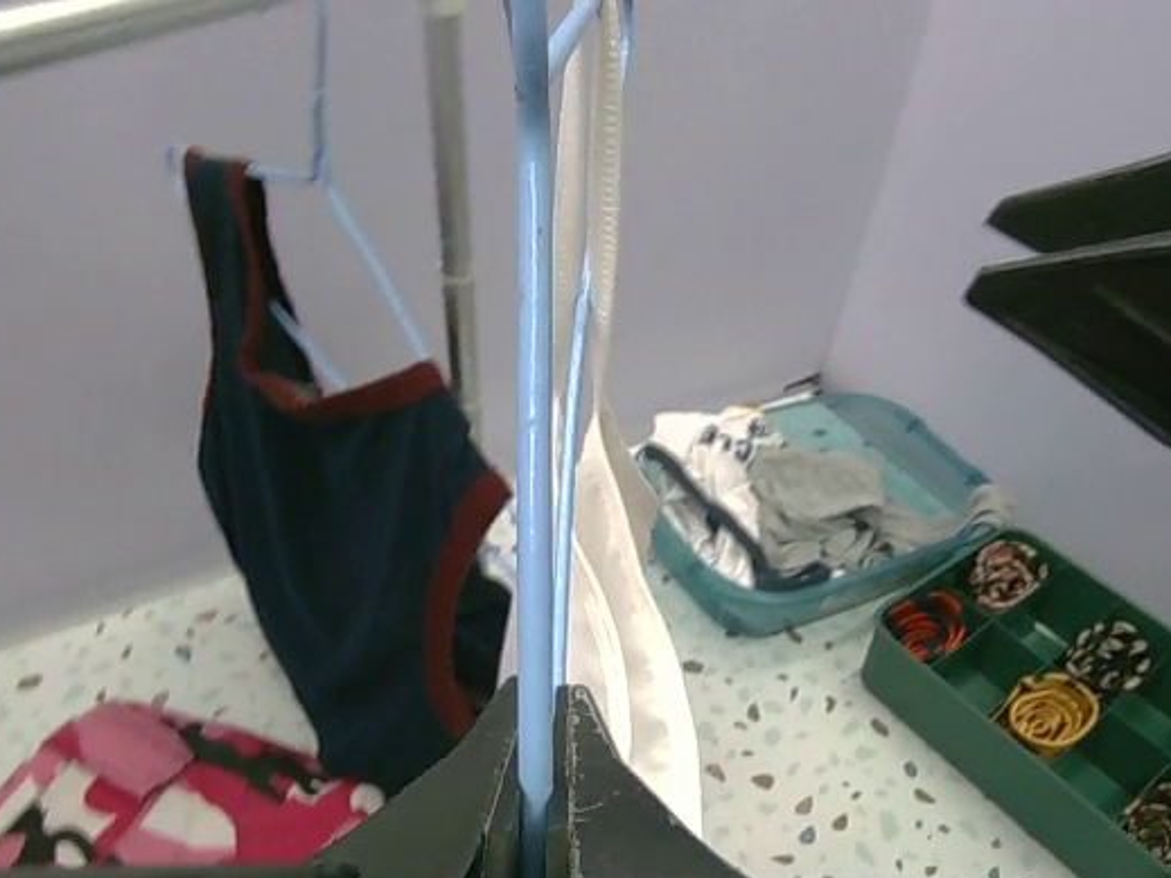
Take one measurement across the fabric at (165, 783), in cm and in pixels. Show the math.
Actual size: about 25.0 cm
Edge pixels: (2, 786), (345, 780)
Size in pixels = sqrt((345 - 2)^2 + (786 - 780)^2) = 343 px
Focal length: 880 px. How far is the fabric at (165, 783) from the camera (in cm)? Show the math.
Depth = focal length * actual size / size in pixels = 880 * 25.0 / 343 = 64.1 cm
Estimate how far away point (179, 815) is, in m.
0.64
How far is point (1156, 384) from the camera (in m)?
0.26
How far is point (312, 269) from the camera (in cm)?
73.2
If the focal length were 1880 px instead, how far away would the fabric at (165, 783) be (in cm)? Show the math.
Depth = focal length * actual size / size in pixels = 1880 * 25.0 / 343 = 137.0 cm
